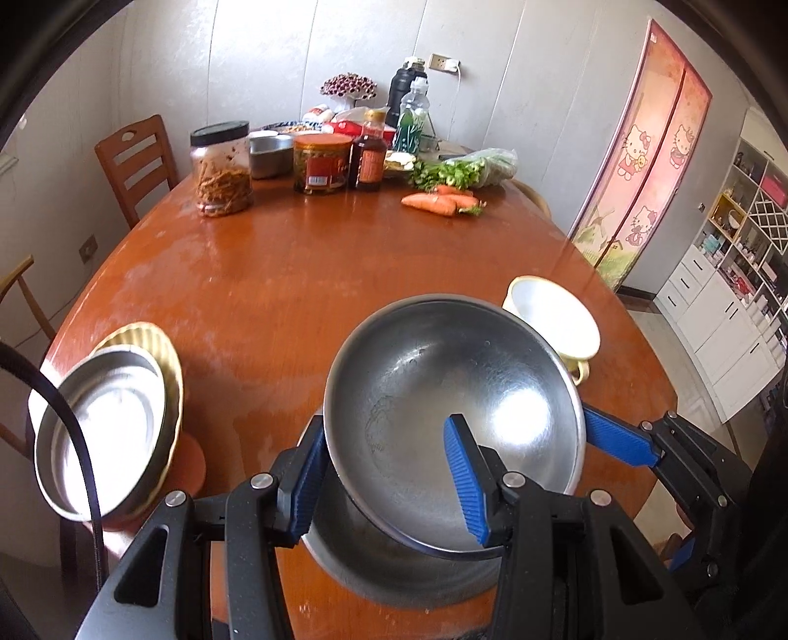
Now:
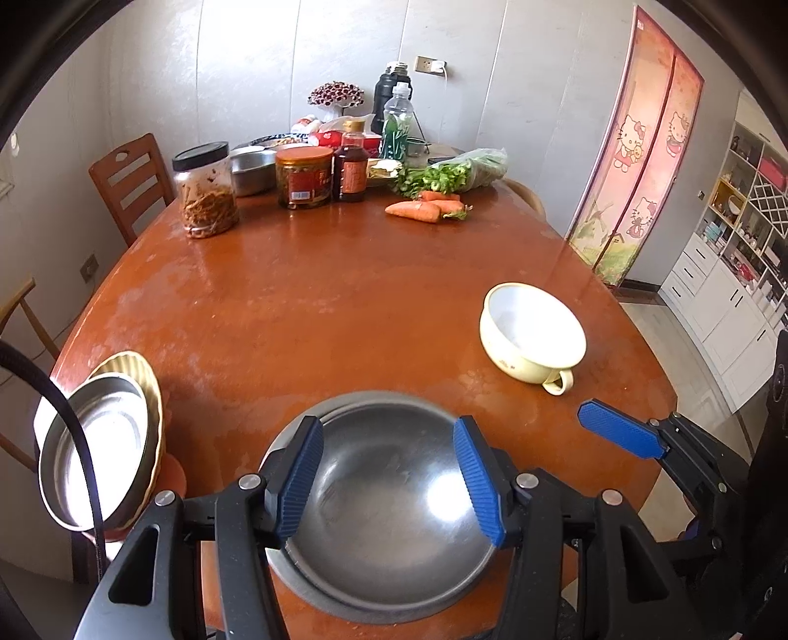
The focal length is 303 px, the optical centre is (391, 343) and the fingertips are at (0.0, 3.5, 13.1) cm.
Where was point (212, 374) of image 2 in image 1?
[230, 352]
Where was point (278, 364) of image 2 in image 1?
[300, 344]
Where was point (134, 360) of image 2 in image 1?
[148, 333]
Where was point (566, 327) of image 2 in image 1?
[583, 321]
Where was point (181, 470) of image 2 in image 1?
[199, 451]
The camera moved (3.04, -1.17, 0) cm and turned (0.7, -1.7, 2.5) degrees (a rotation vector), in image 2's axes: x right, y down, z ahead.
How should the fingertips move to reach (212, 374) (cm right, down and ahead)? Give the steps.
In image 1: (230, 352)
Lens distortion: too large to triangulate
Estimated depth ≈ 24.1 cm
Right of the camera ≈ -16.3 cm
Down from the camera ≈ 2.8 cm
From the fingertips = (right, down, depth) - fingertips = (-16.3, 2.8, 24.1) - (0.0, 3.5, 13.1) = (-16.3, -0.7, 11.0) cm
Would closing now pinch that exact spot? no
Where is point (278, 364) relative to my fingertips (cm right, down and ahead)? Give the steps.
In image 1: (300, 344)
Lens distortion: too large to triangulate
Estimated depth ≈ 25.8 cm
Right of the camera ≈ -10.1 cm
Down from the camera ≈ 1.9 cm
From the fingertips = (right, down, depth) - fingertips = (-10.1, 1.9, 25.8) - (0.0, 3.5, 13.1) = (-10.1, -1.6, 12.7) cm
Would closing now pinch that exact spot? no
